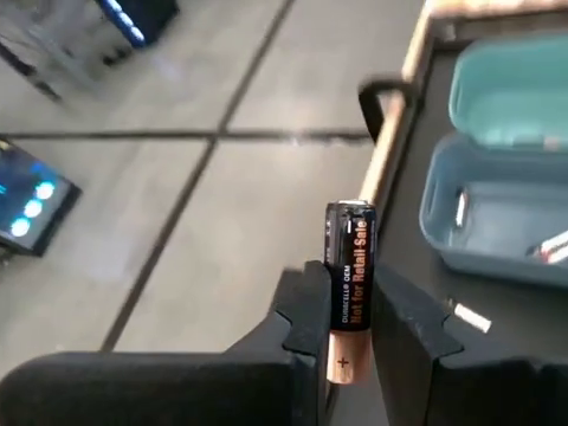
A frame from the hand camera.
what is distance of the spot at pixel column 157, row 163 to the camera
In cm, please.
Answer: I'd estimate 225.7 cm.
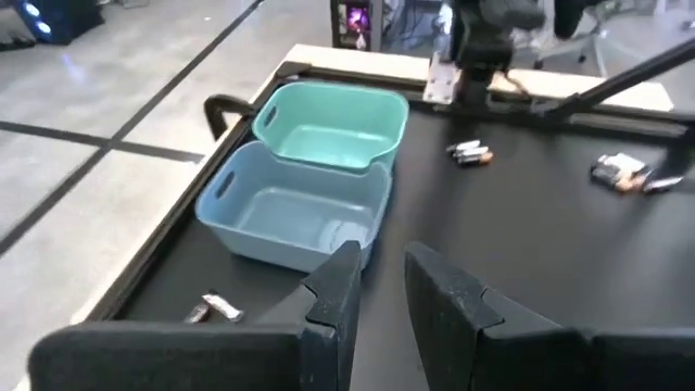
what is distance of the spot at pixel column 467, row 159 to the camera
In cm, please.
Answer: I'd estimate 54.2 cm.
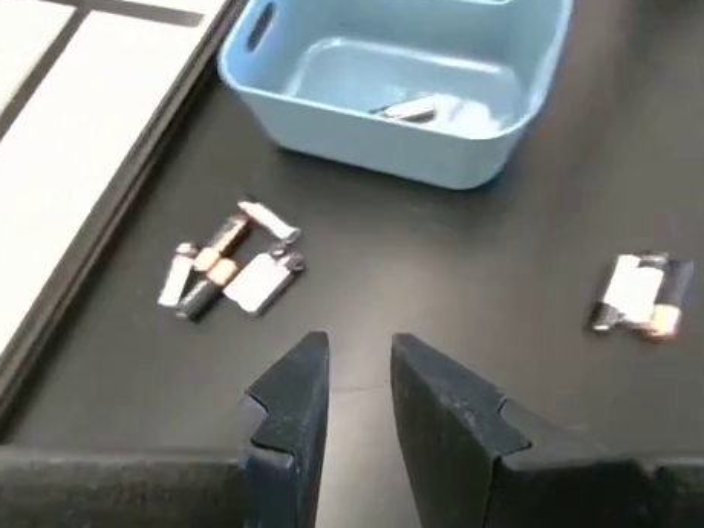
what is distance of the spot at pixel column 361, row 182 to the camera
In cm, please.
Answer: I'd estimate 37.3 cm.
